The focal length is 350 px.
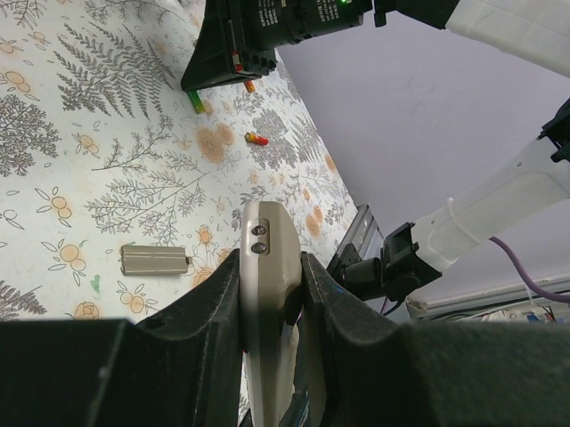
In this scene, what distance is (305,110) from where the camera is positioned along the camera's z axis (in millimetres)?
710

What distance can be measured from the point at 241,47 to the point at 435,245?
333 millimetres

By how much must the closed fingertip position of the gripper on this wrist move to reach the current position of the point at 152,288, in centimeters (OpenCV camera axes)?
(-9.8, 3.9, 12.8)

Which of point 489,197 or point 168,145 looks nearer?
point 168,145

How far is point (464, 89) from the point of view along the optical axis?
2.122 ft

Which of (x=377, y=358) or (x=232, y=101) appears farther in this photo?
(x=232, y=101)

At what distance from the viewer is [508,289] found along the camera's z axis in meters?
0.747

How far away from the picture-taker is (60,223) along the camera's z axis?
236 millimetres

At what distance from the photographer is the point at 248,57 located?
13.37 inches

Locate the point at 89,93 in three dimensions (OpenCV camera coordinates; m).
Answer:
(-0.159, -0.104, 0.292)

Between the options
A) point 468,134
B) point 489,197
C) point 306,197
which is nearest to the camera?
point 489,197

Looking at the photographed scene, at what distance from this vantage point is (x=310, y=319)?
0.314 feet

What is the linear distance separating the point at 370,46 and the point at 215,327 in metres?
0.731

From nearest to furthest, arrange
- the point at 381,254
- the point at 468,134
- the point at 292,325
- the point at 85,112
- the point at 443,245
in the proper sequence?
1. the point at 292,325
2. the point at 85,112
3. the point at 443,245
4. the point at 381,254
5. the point at 468,134

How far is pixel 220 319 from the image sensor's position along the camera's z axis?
0.258 ft

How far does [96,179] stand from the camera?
0.270 m

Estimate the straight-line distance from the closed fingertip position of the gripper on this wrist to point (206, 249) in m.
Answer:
0.204

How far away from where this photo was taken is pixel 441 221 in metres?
0.447

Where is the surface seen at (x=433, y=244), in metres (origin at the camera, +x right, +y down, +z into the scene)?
(0.202, 0.036, 0.453)

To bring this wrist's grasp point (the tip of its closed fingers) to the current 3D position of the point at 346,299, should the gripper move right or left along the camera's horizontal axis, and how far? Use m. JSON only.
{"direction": "right", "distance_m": 0.019}

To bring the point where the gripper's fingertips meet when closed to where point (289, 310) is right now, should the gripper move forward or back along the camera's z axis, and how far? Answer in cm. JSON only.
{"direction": "back", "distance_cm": 3.4}

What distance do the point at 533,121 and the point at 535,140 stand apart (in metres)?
0.316

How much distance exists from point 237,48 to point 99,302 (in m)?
0.253

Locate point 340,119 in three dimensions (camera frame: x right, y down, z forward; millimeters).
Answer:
(135, -210, 753)

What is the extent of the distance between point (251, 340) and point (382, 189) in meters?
0.708

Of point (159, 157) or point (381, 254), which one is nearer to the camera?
point (159, 157)

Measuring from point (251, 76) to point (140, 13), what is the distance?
14.7 cm
